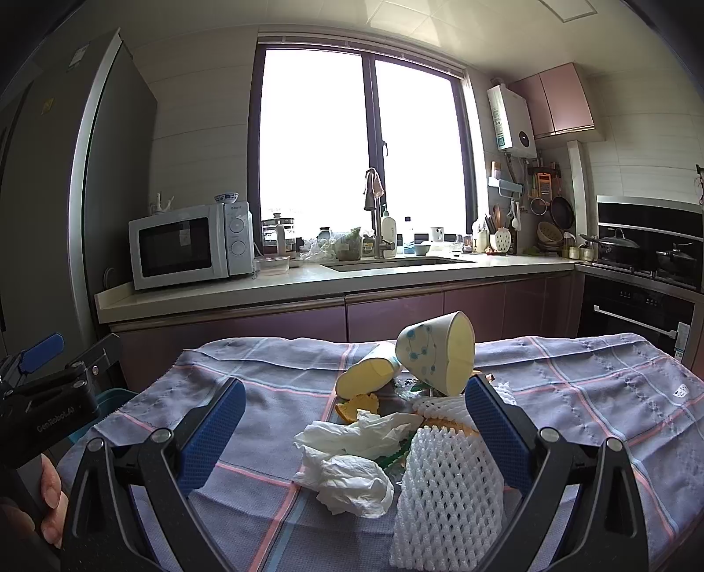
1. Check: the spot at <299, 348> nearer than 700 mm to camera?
Yes.
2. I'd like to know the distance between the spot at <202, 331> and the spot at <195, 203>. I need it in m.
Around 0.742 m.
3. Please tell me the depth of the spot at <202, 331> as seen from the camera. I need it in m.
It's about 0.641 m away.
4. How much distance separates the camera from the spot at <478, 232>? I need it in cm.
Roughly 161.5 cm.
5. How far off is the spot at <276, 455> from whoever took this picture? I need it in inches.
9.0 in from the camera.
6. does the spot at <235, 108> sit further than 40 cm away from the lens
Yes.
